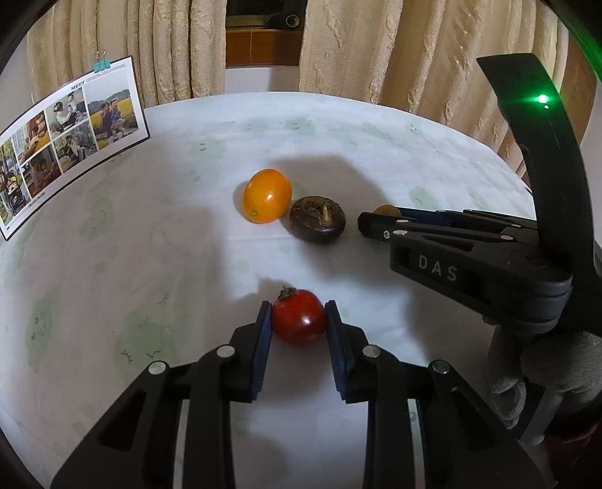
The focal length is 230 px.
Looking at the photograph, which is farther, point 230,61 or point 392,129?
point 230,61

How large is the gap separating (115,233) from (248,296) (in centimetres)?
13.4

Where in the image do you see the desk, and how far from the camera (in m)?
(150, 263), 0.140 m

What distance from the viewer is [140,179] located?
7.83 inches

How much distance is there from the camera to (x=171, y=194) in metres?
0.187

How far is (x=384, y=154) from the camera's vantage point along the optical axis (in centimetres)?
27.8

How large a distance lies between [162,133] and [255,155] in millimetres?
177

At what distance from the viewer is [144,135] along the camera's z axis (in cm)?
25.5

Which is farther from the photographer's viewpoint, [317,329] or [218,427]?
[317,329]

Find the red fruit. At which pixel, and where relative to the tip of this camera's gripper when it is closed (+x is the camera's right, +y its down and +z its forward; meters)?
(298, 322), offset (0.000, 0.000, -0.024)

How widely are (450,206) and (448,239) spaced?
19.3 centimetres

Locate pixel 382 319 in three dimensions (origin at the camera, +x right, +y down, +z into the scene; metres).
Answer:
(0.052, 0.044, 0.134)

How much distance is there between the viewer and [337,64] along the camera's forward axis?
0.462 m

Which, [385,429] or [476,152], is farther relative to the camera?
[476,152]

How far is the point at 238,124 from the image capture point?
0.294 metres

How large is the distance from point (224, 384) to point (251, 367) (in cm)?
1.2

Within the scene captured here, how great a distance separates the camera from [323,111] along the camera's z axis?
333 millimetres

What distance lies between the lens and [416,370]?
68mm

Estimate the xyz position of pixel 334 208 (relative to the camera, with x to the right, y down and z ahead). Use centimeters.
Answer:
(2.5, -2.9, 16.1)
